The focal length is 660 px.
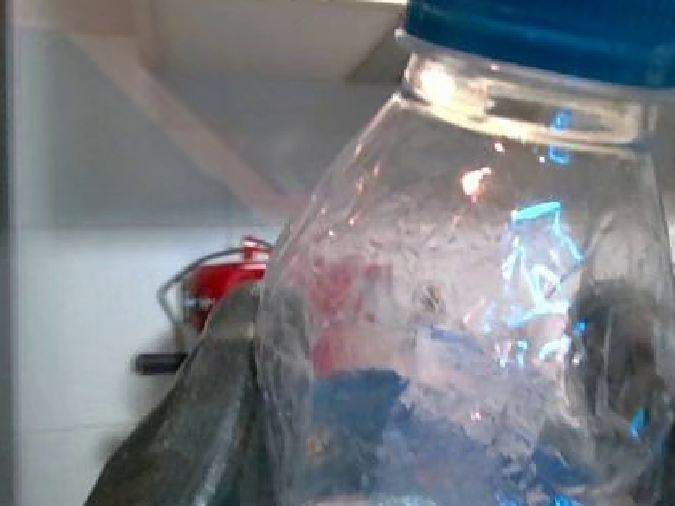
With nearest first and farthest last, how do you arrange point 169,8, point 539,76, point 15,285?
point 539,76 < point 169,8 < point 15,285

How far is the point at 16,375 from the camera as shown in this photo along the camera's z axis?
869mm

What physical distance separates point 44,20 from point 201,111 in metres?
0.228

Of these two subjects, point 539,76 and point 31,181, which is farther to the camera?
point 31,181

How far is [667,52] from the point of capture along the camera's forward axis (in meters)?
0.059

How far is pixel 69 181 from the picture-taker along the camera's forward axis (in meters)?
0.891

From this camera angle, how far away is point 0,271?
796mm

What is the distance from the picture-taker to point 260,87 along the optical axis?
951 millimetres

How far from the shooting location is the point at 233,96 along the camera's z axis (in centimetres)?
94.1

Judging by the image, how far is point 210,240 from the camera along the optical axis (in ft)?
3.061

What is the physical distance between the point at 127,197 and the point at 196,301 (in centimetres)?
24.2

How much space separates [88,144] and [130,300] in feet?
0.708

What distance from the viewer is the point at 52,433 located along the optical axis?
0.885 m

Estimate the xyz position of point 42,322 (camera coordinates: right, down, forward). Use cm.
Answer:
(-38.5, 9.1, 88.3)

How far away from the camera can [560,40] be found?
5.9cm

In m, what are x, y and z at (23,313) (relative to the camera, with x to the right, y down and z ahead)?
(-0.407, 0.078, 0.878)

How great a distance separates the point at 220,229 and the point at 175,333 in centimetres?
15.7

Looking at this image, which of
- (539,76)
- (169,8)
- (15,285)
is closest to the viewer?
(539,76)

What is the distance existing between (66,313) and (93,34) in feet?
1.231

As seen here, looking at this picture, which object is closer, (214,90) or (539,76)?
(539,76)

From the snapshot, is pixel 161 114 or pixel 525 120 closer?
pixel 525 120

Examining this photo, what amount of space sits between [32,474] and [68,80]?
1.705 feet

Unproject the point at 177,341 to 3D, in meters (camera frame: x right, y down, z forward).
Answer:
(-0.220, 0.123, 0.920)
